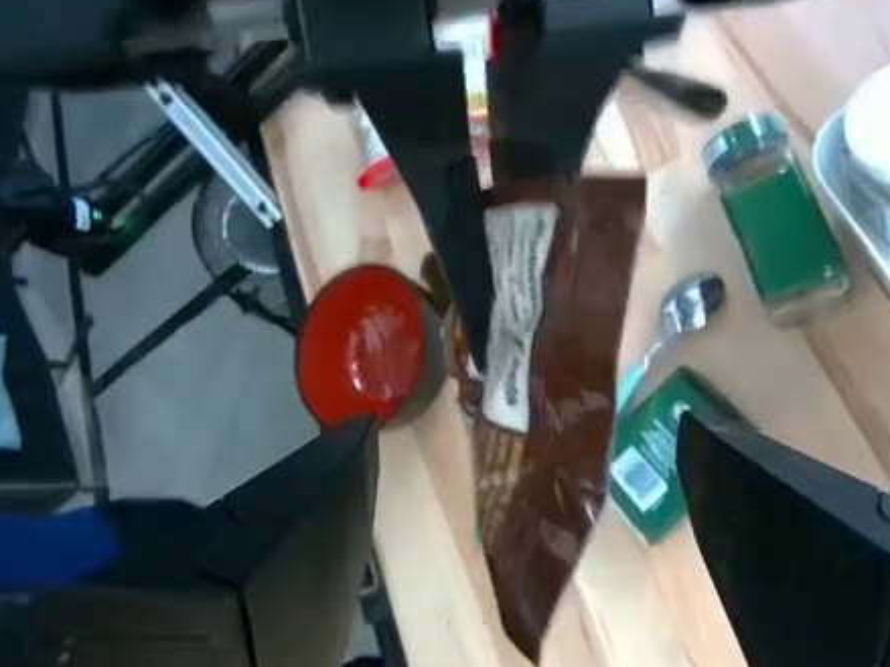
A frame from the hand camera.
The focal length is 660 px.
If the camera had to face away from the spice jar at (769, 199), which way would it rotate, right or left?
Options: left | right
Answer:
left
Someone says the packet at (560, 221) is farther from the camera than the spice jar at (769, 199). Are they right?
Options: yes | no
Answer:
no
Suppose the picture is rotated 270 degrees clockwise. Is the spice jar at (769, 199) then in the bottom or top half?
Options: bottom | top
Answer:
top
